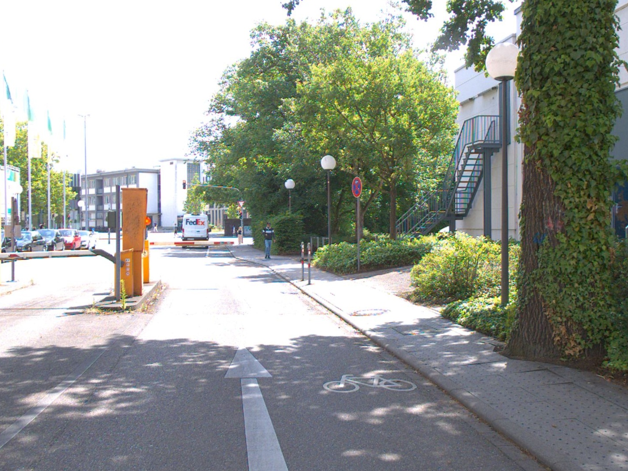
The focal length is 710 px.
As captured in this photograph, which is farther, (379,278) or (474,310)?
(379,278)

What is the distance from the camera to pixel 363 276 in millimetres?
20534

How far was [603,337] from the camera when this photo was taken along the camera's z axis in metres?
6.93

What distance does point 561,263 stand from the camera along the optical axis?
7.32 meters

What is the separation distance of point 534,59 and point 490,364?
121 inches

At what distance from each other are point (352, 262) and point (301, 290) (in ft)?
14.5

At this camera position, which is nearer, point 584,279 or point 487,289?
point 584,279

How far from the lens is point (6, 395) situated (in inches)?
248

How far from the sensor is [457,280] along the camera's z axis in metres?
13.5

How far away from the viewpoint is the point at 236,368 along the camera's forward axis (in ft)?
24.7

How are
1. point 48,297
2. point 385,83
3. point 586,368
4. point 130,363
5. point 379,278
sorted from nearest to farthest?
point 586,368 < point 130,363 < point 48,297 < point 379,278 < point 385,83

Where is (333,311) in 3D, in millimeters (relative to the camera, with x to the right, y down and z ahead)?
(360, 1328, 13108)

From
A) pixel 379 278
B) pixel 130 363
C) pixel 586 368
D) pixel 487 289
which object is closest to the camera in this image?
pixel 586 368

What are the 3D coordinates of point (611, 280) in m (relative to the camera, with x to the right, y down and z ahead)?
(3.03, 0.44, 7.32)

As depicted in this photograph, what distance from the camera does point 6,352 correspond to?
27.7 feet

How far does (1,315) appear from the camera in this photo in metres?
11.9

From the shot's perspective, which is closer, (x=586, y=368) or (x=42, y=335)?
(x=586, y=368)

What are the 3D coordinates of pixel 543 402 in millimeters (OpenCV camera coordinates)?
(1931, 1337, 6048)

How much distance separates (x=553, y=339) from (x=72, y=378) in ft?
15.9

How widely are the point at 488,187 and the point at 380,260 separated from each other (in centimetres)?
703

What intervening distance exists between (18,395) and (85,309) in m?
6.78

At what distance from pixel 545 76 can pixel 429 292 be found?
6.66 meters

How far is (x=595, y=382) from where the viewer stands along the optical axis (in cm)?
654
